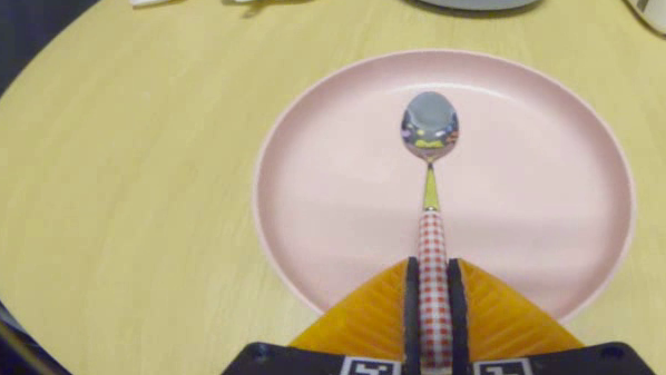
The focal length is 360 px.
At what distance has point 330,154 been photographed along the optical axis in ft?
0.70

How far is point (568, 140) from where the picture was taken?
0.597 feet

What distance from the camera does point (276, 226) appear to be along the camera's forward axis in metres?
0.18

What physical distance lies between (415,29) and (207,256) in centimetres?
27.4

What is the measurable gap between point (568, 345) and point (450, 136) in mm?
153

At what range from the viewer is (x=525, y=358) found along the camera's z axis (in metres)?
0.07

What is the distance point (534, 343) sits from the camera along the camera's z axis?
0.08 metres

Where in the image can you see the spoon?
[430,193]

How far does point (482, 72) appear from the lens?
21.5 centimetres

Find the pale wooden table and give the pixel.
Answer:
(114, 149)

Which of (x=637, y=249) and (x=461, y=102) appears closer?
(x=637, y=249)

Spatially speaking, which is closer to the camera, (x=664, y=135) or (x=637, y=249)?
(x=637, y=249)

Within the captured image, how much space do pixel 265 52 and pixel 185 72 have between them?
8.3cm

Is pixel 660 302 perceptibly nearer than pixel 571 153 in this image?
Yes

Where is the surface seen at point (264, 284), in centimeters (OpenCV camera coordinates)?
(-3.9, 5.9, 18.2)

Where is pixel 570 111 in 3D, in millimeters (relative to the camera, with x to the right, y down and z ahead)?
(145, -49, 181)

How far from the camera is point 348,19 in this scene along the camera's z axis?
1.032 ft

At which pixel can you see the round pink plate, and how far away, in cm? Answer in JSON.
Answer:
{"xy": [348, 193], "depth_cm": 19.6}

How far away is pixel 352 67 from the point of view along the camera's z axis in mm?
221

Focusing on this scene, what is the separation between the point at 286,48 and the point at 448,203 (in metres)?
0.22
